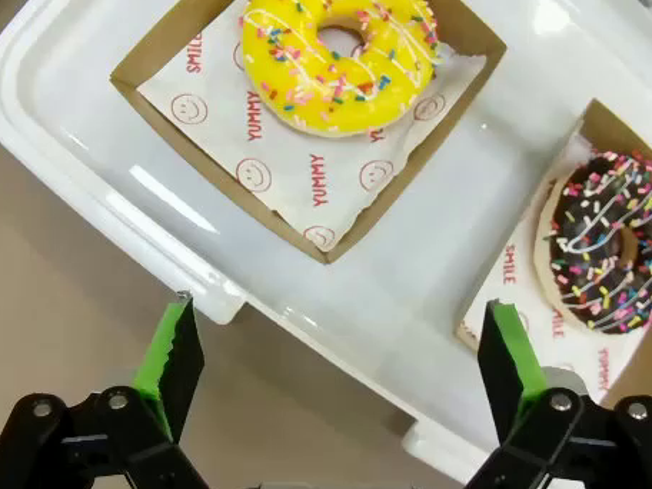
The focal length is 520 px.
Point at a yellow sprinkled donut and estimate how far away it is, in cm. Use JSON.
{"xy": [322, 92], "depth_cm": 22.3}
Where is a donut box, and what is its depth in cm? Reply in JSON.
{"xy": [618, 366], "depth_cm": 24.8}
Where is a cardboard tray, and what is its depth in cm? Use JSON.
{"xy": [462, 30], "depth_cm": 24.9}
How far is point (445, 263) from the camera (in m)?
0.249
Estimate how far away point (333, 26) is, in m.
0.252
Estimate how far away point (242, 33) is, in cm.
23.2
